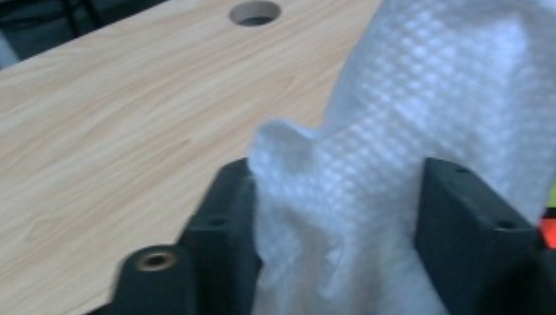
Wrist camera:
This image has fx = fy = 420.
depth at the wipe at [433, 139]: 9.7 centimeters.
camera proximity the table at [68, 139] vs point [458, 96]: Point [458, 96].
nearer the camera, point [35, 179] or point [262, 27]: Point [35, 179].
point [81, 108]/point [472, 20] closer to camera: Point [472, 20].
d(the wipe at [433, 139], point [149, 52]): 32.5 centimeters.
